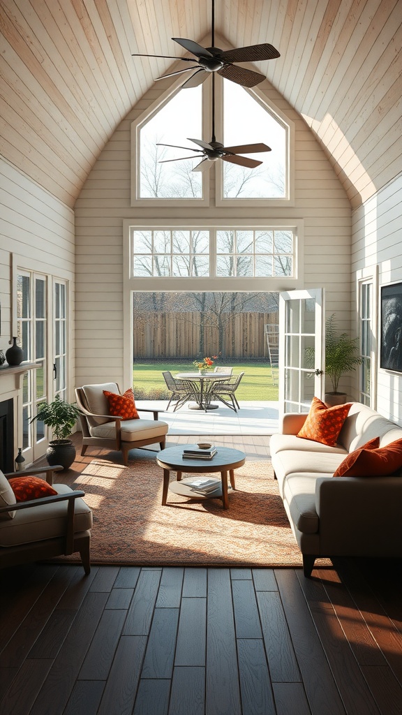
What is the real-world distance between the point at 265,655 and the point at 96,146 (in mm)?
6622

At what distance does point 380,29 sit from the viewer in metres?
4.42

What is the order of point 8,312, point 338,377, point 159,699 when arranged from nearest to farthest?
point 159,699, point 8,312, point 338,377

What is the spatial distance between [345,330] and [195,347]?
24.8ft

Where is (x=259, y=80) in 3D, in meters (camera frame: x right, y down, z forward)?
(0.44, -2.04, 4.19)

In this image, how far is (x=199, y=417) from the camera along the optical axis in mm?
9555

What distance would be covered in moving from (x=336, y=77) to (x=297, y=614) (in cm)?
506

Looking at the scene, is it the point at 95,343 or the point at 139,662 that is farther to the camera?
the point at 95,343

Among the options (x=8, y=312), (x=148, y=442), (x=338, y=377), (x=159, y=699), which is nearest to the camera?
(x=159, y=699)

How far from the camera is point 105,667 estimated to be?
248cm

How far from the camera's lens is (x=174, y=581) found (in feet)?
11.1

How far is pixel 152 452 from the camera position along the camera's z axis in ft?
22.3

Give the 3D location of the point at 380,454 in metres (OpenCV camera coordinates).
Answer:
(1.10, 0.59, 3.46)

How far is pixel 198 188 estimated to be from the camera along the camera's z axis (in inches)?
310

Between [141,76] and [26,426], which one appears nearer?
[26,426]

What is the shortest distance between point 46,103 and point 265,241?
11.7 ft

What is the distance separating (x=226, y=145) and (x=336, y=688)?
6933mm

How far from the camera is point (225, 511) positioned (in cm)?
462

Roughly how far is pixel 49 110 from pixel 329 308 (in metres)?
4.32

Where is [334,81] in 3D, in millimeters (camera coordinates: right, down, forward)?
(1368, -2826, 5805)

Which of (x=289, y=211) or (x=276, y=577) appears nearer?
(x=276, y=577)

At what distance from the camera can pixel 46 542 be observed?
3324 millimetres

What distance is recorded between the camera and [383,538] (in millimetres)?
3336
